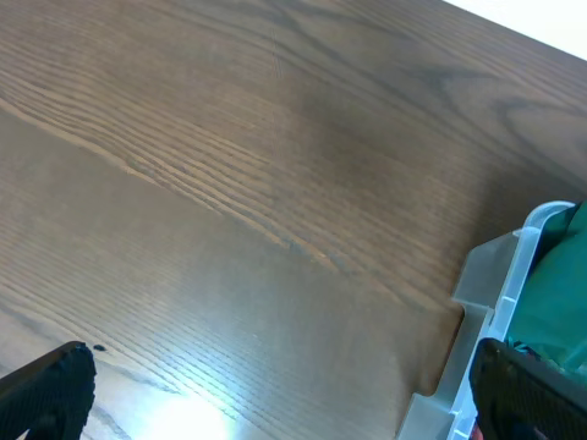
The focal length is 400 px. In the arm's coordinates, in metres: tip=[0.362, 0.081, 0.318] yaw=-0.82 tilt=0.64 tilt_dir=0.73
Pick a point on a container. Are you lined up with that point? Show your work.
Container: at (455, 417)
Spot straight below the gripper: (266, 310)
Offset right in the picture ≈ 0.134 m
Offset up in the picture ≈ -0.069 m
Picture right, in the arm's axes = (cos(yaw), sin(yaw)) = (cos(-0.82), sin(-0.82)) = (0.682, -0.731)
Picture up, in the arm's axes = (-sin(yaw), cos(yaw)) = (0.731, 0.682)
Move = offset right · picture right + offset up · picture up = 0.134 · (0.682, -0.731) + (-0.069) · (0.731, 0.682) = (0.041, -0.145) m
Goal = tip + move = (0.362, 0.081) + (0.041, -0.145) = (0.403, -0.064) m
Distance to move = √(0.041² + (-0.145)²) = 0.151 m
Lined up (within 0.02 m)? 0.151 ≥ 0.02, so no
